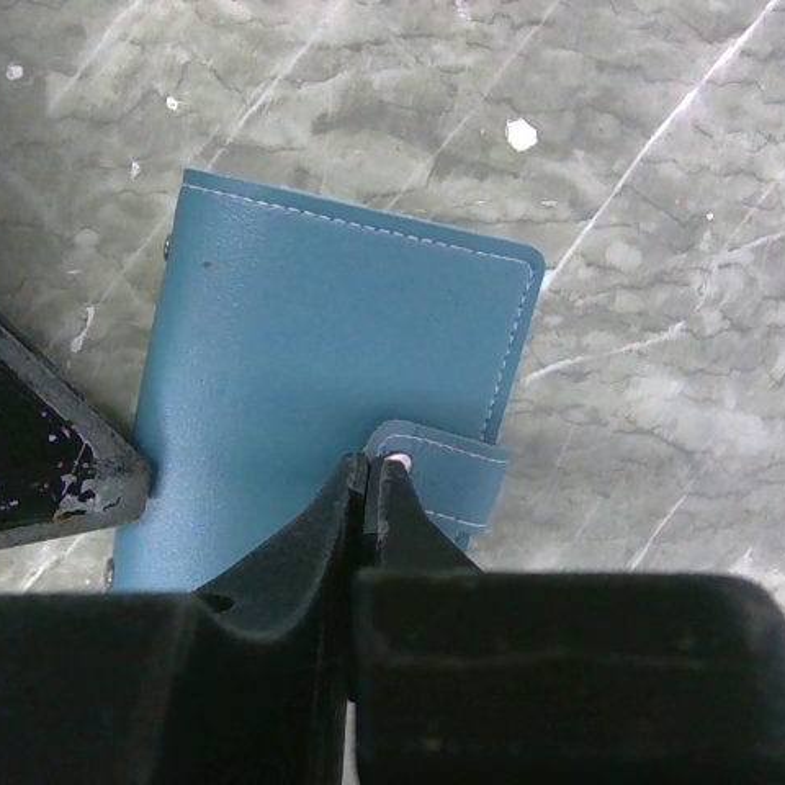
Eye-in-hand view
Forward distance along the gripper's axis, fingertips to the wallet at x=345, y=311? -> ~2.5 cm
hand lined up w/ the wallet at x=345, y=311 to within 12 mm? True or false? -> false
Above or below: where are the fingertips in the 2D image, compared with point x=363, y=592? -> above
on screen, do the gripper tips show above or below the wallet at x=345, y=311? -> below
